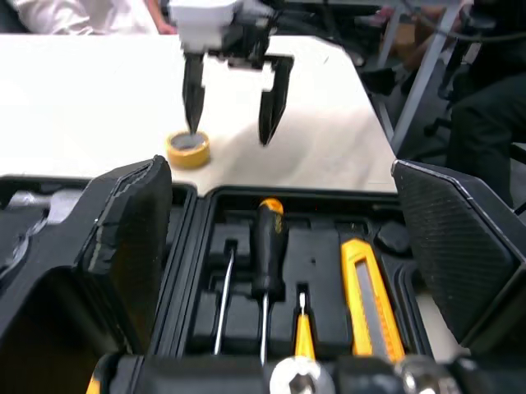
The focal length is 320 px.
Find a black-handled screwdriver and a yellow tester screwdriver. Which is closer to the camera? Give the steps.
Black-handled screwdriver: at (269, 231), depth: about 25.9 cm
Yellow tester screwdriver: at (304, 336), depth: about 20.1 cm
Depths: 20.1 < 25.9
Closer to the camera: yellow tester screwdriver
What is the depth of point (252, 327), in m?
0.20
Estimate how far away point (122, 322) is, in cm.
6.3
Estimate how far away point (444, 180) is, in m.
0.07
